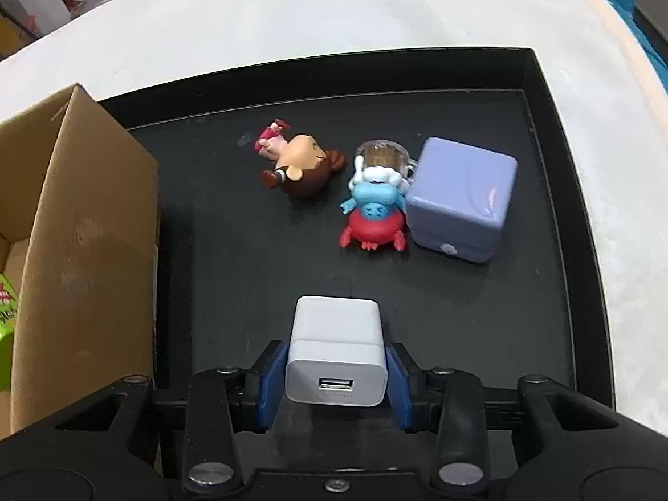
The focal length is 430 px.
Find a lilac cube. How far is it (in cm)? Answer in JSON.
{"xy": [461, 201], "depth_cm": 15.7}
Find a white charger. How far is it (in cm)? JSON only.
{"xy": [337, 352], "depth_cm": 12.2}
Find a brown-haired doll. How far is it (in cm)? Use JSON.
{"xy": [300, 168], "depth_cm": 19.6}
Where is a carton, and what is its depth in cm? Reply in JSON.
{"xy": [97, 238], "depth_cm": 14.5}
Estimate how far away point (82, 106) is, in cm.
14.4
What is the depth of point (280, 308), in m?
0.191
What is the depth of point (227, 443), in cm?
6.5
